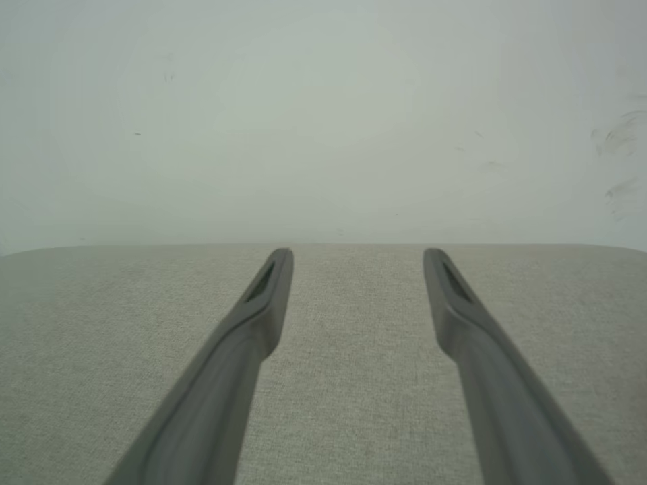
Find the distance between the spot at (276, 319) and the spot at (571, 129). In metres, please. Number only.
0.581

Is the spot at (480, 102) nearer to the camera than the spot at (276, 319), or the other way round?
spot at (276, 319)

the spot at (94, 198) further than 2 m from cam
no

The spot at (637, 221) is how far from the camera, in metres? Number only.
0.497

